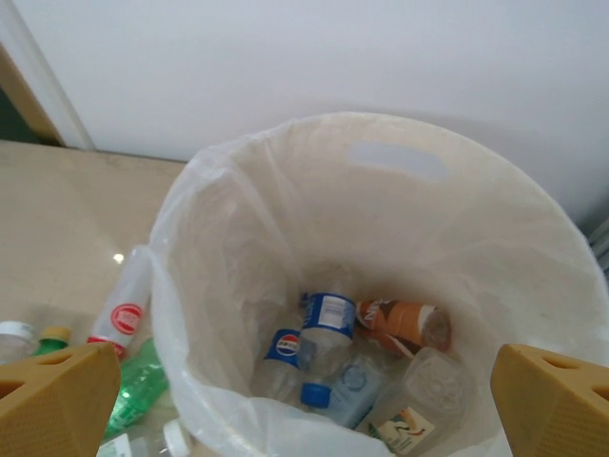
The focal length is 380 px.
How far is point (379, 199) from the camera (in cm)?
36.6
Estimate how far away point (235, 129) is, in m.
0.635
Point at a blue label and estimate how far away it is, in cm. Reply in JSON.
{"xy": [330, 311], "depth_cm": 41.0}
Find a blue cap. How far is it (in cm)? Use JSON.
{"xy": [314, 394], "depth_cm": 37.7}
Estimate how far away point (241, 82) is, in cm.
56.0
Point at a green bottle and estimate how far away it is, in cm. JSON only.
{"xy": [55, 337], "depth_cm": 45.0}
